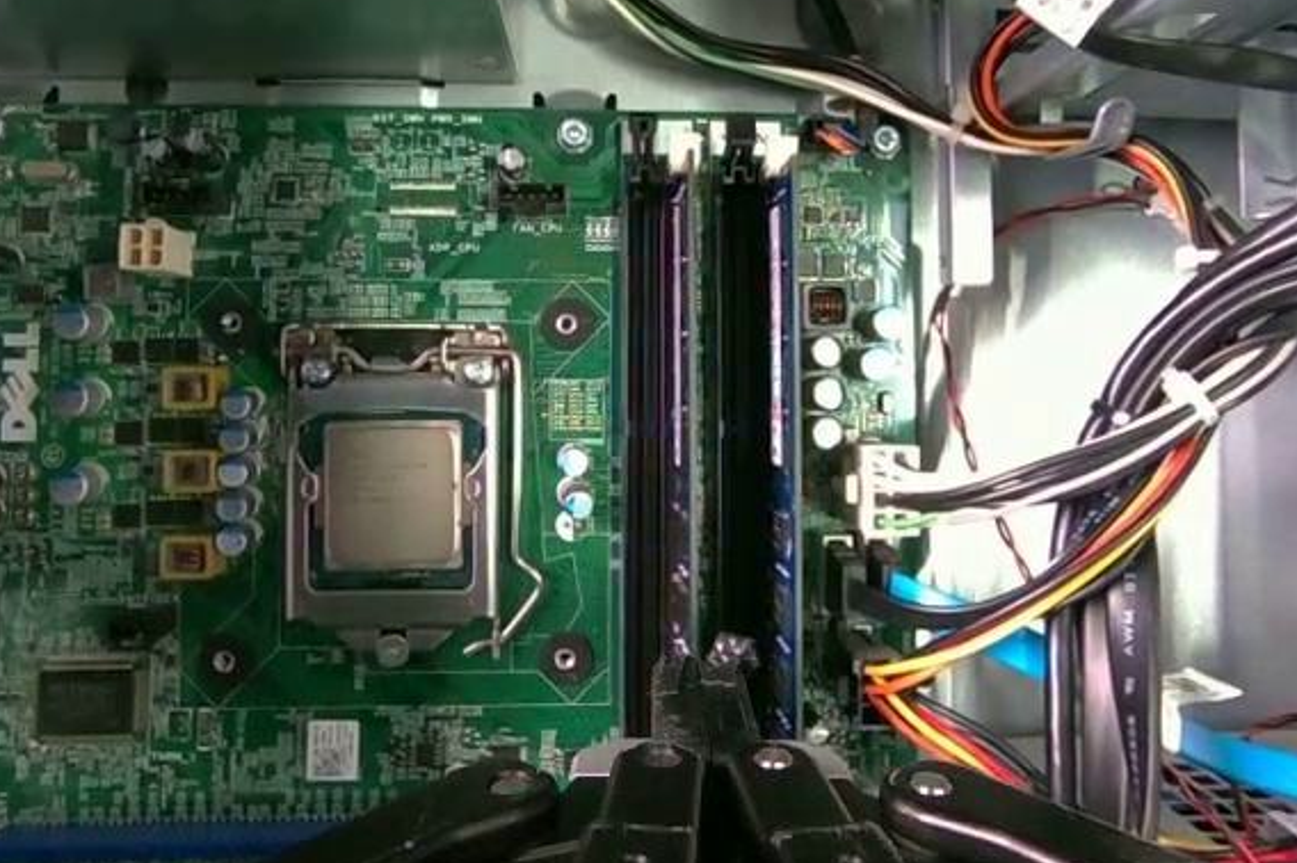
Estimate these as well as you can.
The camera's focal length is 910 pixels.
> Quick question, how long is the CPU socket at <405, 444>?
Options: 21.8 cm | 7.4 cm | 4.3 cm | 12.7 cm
7.4 cm
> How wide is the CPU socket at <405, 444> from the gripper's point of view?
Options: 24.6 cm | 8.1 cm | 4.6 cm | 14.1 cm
4.6 cm
